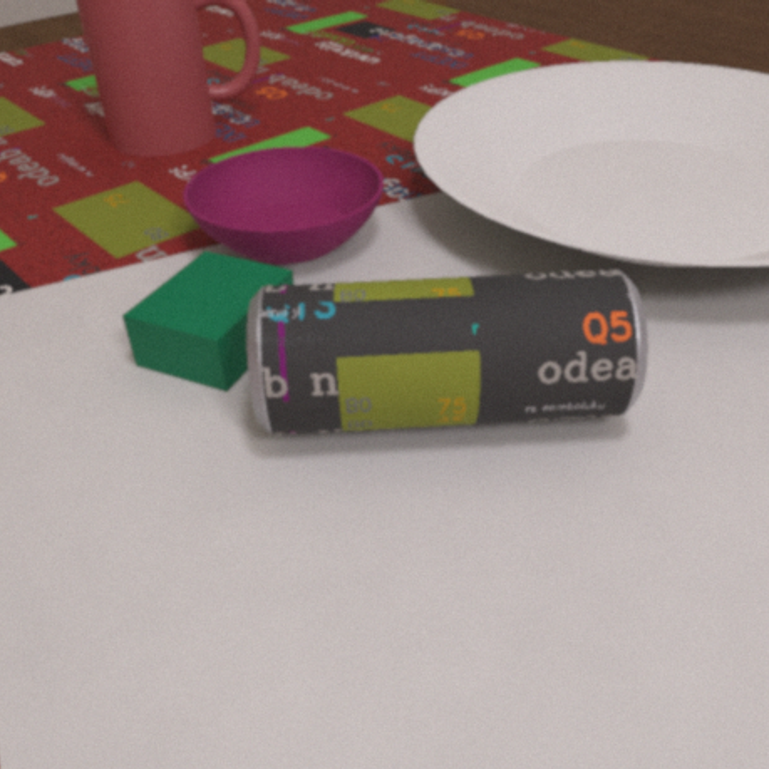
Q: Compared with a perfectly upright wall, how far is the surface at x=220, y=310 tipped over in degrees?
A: 90°.
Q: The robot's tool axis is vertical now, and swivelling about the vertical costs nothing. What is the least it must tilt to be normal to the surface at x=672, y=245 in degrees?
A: 0°.
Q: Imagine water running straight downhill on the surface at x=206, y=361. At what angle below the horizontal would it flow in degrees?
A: 90°.
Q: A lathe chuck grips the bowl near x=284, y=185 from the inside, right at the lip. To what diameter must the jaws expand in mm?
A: 94 mm.
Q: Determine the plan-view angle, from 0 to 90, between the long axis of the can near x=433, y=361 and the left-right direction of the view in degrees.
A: 3°.
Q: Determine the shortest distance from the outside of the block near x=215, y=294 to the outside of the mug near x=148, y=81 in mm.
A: 181 mm.
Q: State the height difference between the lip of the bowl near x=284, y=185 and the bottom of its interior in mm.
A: 24 mm.
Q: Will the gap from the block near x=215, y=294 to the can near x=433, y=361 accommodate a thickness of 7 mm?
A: Yes.
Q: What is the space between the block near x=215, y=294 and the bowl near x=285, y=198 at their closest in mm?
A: 15 mm.
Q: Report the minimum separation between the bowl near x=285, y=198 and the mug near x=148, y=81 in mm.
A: 94 mm.
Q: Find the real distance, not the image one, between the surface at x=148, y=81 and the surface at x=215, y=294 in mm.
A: 220 mm.
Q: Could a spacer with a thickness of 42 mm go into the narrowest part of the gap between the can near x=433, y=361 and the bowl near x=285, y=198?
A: Yes.
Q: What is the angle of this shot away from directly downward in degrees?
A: 52°.
